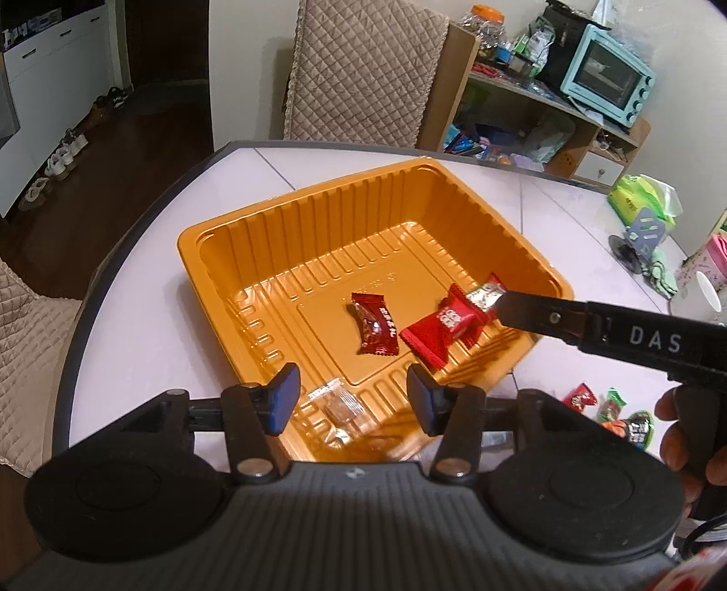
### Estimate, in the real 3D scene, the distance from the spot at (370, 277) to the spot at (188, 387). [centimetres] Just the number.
18.9

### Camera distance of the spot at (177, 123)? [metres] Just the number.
1.753

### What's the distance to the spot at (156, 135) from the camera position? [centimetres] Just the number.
166.5

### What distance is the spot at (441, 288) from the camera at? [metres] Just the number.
0.327

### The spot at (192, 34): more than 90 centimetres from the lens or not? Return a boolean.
True

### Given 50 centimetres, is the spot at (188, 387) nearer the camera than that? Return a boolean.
True

